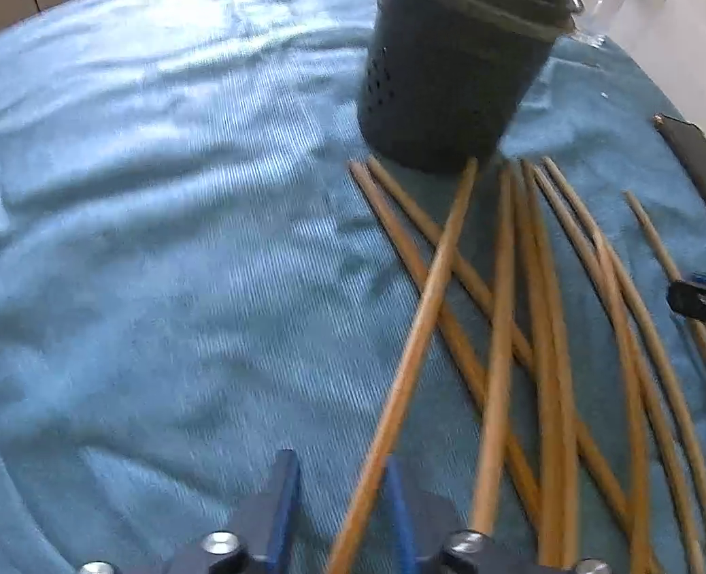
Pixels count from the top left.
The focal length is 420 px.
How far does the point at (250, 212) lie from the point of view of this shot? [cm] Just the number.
17.0

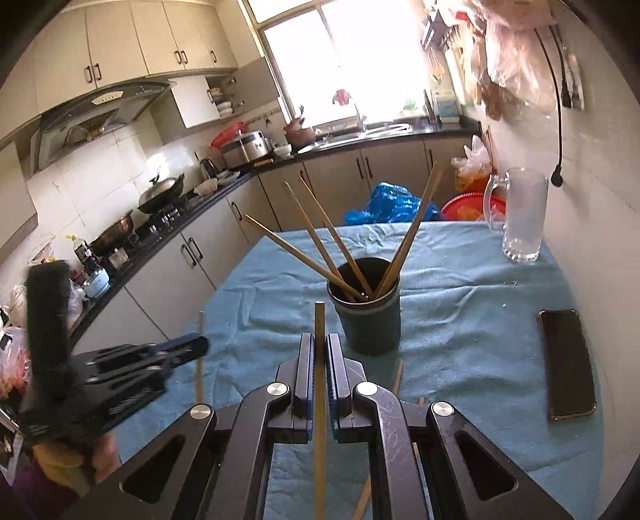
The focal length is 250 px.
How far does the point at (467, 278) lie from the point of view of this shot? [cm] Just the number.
33.8

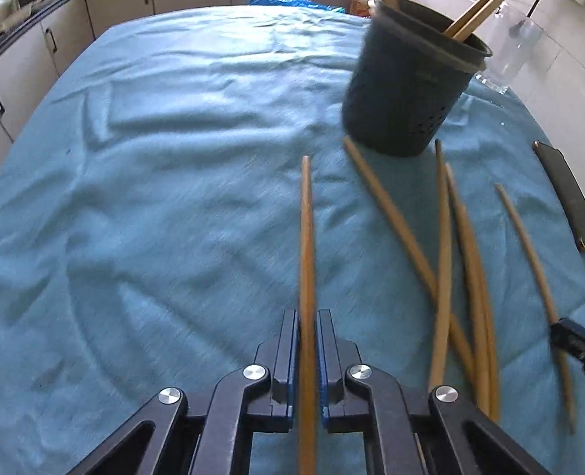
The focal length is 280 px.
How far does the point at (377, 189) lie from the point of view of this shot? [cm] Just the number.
16.6

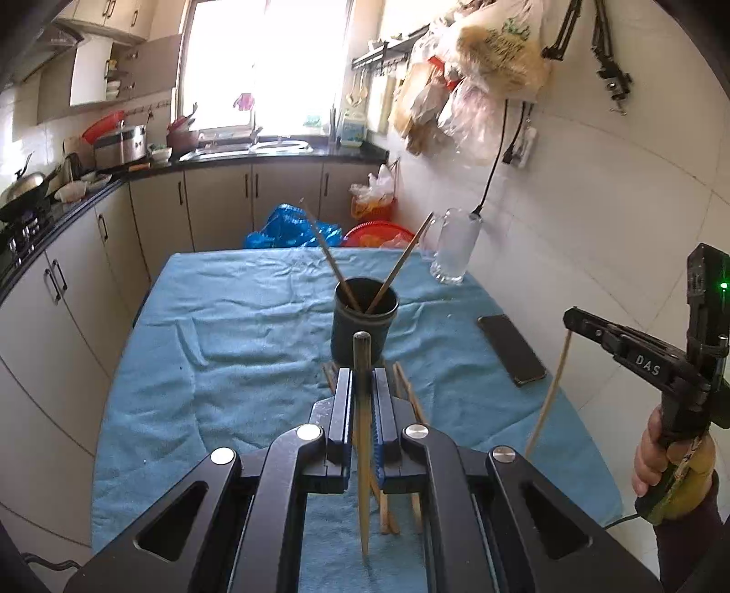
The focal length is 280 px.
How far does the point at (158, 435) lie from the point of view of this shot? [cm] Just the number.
23.9

